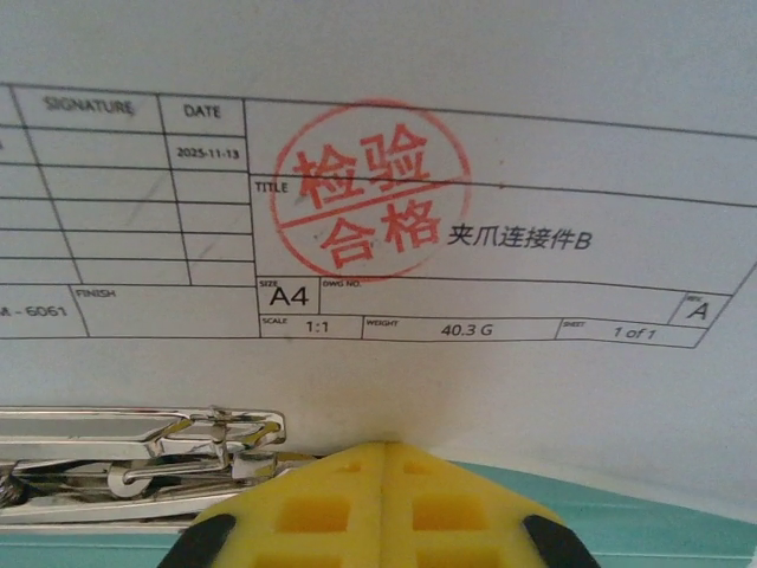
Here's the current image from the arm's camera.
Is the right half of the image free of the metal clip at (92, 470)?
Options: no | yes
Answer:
yes
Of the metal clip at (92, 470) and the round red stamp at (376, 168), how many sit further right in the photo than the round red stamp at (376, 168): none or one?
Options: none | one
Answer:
none
